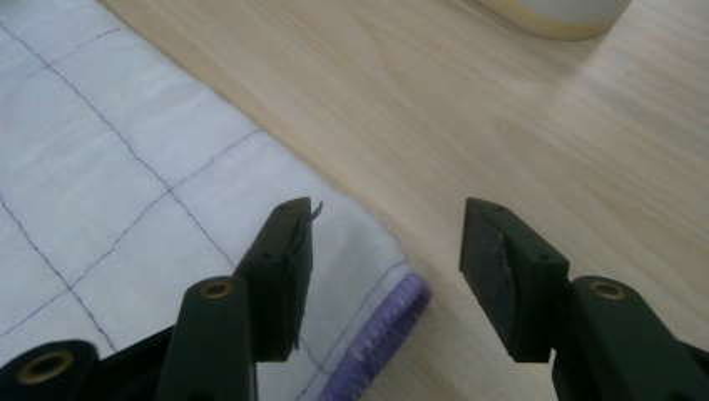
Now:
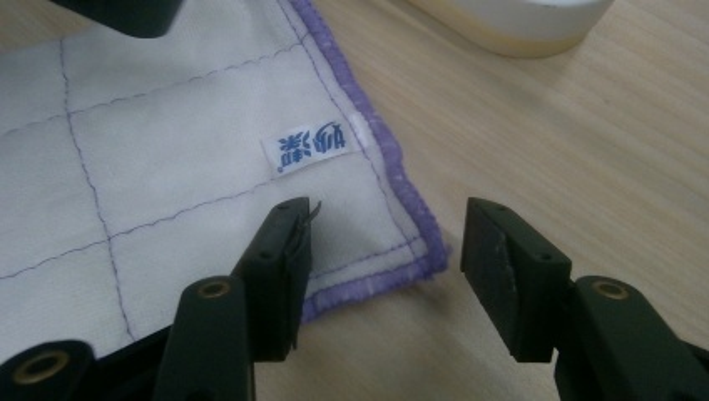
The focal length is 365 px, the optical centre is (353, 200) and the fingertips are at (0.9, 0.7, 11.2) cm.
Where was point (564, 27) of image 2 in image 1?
[594, 11]
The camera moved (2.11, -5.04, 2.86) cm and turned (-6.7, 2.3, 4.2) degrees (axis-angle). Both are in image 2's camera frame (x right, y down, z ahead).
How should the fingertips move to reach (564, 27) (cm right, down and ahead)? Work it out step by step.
In image 1: (594, 11)
Lens distortion: small
Without the rotation = (594, 11) rotated by (6.7, -2.3, -4.2) degrees = (574, -59)
Parallax in y = -59 - 27 = -86 px
Pixels from centre = -59 - 200 = -259 px
Depth = (focal length * move down - pixels from centre * move ahead) / parallax = (365 * (-5.04) - (-259) * 2.86) / (-86) = (-1839.6 - (-740.74)) / (-86) = -1098.86 / (-86) = 12.8 cm
Right of the camera = (x - centre x) * depth / focal length = (564 - 353) * 12.8 / 365 = 7.4 cm
Down from the camera = (y - centre y) * depth / focal length = (27 - 200) * 12.8 / 365 = -6.1 cm
Offset = (right, down, depth) - fingertips = (7.4, -6.1, 12.8) - (0.9, 0.7, 11.2) = (6.5, -6.8, 1.6) cm
Between the fingers? no
